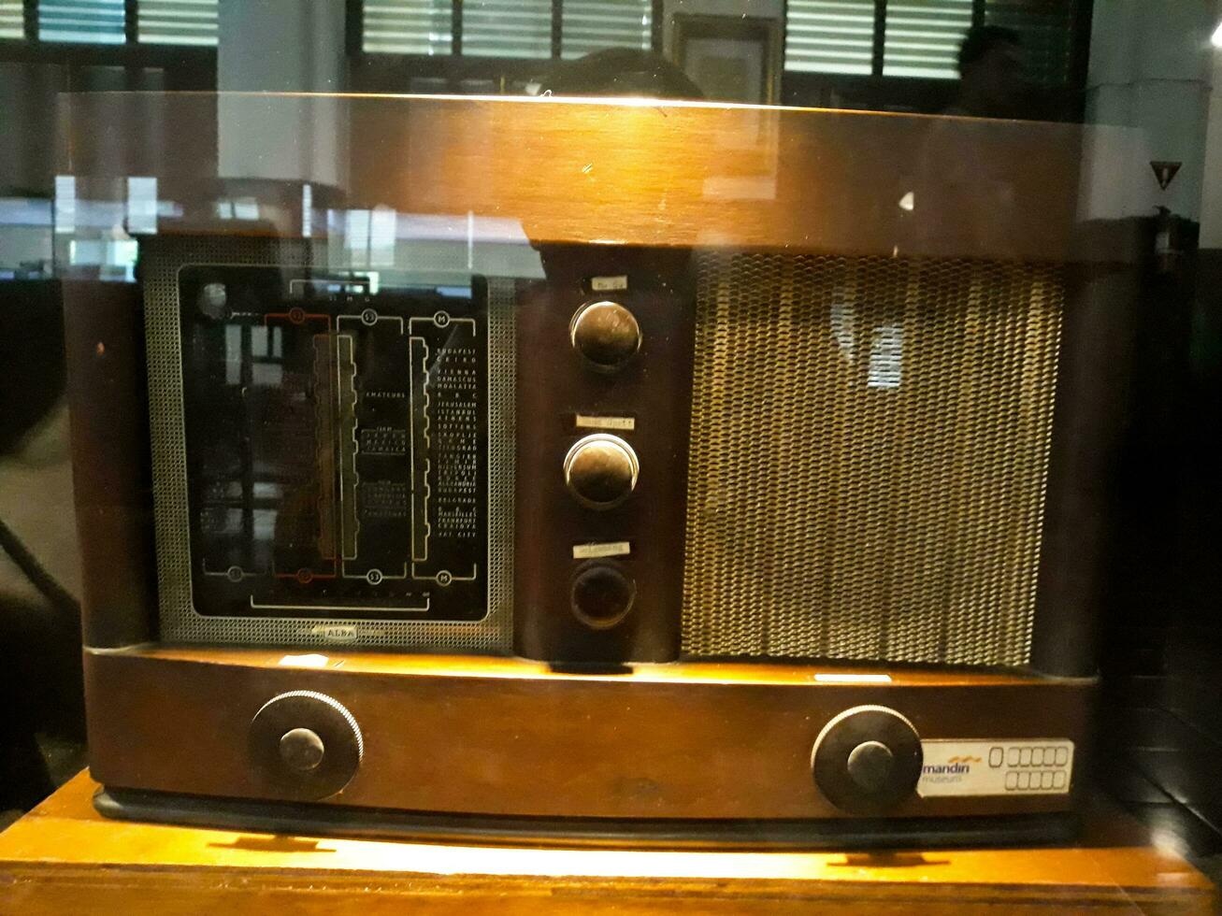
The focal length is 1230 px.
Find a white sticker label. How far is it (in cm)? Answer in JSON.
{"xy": [996, 767], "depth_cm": 62.9}
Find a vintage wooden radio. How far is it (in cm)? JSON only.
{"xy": [601, 478], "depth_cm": 60.0}
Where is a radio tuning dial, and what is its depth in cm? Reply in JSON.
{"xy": [867, 760], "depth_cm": 60.6}
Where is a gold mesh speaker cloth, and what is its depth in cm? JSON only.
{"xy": [870, 458], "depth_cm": 62.5}
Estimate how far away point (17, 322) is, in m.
0.812
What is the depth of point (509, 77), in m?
0.763
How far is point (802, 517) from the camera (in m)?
0.631
